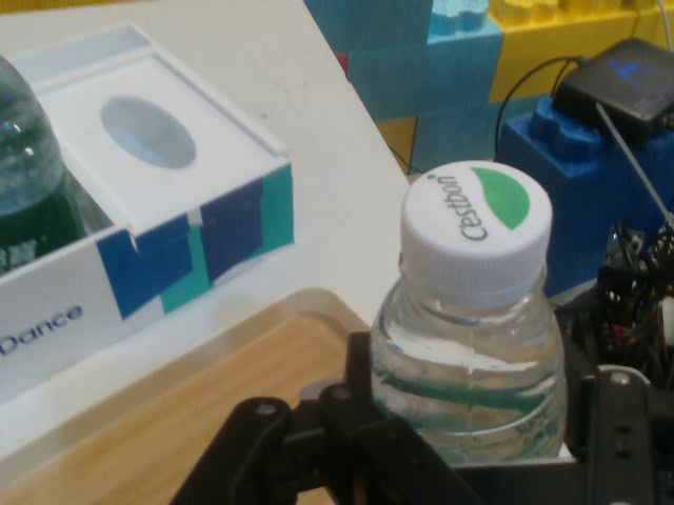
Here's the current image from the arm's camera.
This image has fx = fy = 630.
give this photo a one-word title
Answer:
gripping
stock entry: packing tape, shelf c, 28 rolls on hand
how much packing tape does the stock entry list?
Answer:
28 rolls
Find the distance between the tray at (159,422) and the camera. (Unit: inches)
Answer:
13.0
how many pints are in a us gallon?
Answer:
8 pints
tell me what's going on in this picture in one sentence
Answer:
a black gripper is at a clear bottle with a white cap, next to a white table holding a wooden tray and a white and blue box, with big colorful toy bricks behind.
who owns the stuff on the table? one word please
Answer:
unknown
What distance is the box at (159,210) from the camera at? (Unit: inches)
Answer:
13.8
